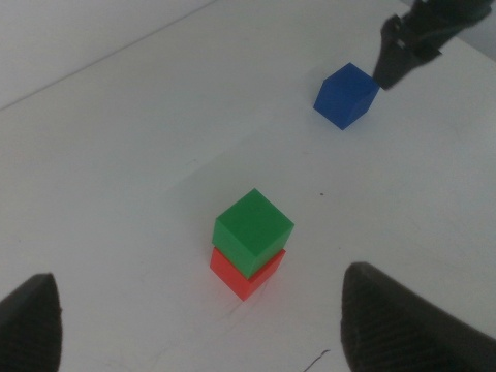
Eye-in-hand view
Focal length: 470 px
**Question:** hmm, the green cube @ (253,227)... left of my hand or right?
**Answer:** right

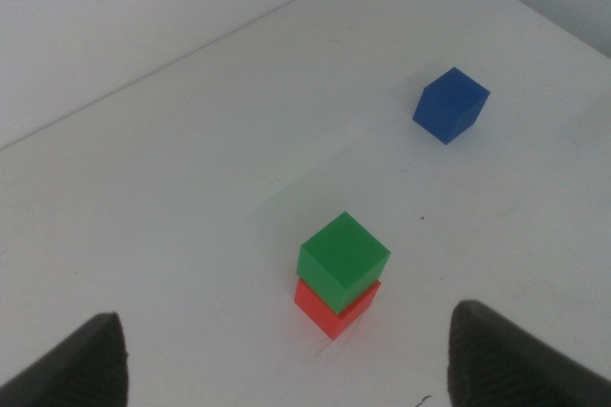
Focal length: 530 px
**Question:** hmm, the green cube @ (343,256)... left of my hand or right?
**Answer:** right

